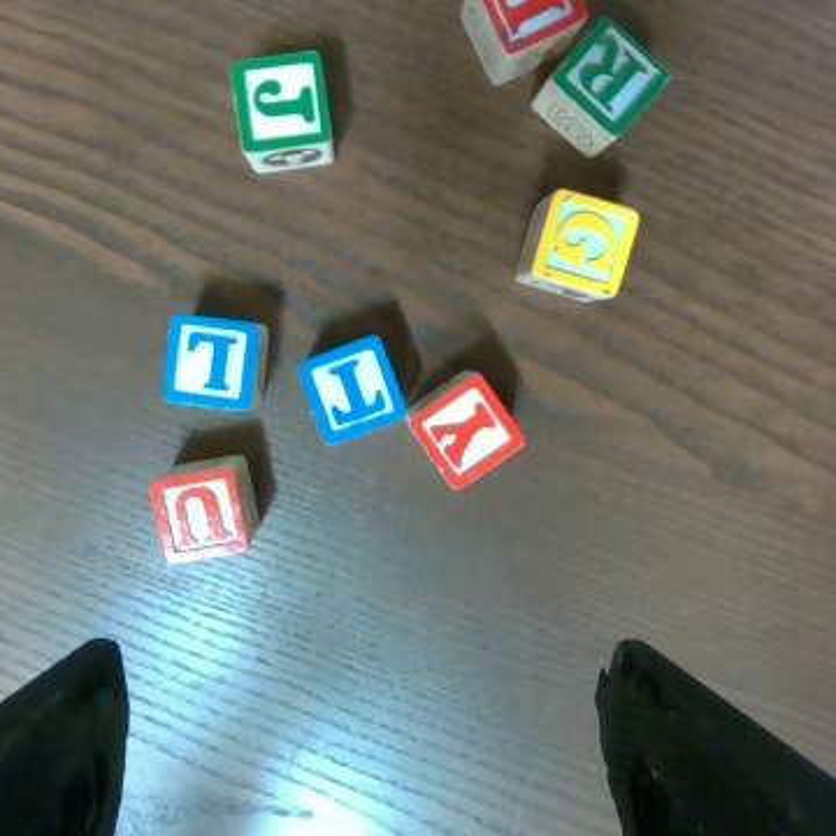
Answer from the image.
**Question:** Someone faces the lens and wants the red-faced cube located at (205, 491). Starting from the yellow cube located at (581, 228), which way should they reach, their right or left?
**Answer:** right

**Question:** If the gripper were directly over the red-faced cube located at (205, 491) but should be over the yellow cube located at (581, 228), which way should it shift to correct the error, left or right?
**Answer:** right

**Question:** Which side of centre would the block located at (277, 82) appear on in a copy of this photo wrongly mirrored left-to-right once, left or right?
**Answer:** right

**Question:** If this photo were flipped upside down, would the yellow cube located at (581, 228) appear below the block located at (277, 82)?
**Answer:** no

